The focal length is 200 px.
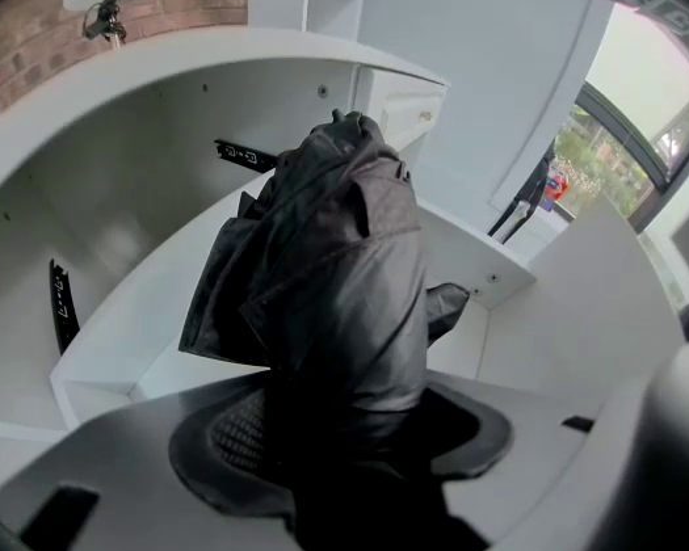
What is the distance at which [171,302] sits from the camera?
0.144 metres

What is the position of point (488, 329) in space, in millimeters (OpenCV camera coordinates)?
(186, 71, 218)

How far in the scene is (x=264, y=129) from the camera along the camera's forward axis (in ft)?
0.857

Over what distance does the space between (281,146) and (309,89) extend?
0.329 ft

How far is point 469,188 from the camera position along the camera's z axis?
0.871 m

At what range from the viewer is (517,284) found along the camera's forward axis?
190 millimetres

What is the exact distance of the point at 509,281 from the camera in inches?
7.66

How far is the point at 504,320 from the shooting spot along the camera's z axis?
7.83 inches

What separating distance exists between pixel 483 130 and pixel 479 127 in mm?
21

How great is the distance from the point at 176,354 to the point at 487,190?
1.226m

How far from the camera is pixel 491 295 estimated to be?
0.728 feet

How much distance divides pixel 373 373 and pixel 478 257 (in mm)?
199

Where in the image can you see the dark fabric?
(334,265)

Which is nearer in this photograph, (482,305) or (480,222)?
(482,305)

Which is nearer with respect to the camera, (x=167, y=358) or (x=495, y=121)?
(x=167, y=358)

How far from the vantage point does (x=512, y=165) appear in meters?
0.675

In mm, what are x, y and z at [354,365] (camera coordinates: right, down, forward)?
(4, 34, 70)

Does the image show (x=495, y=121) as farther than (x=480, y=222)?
No
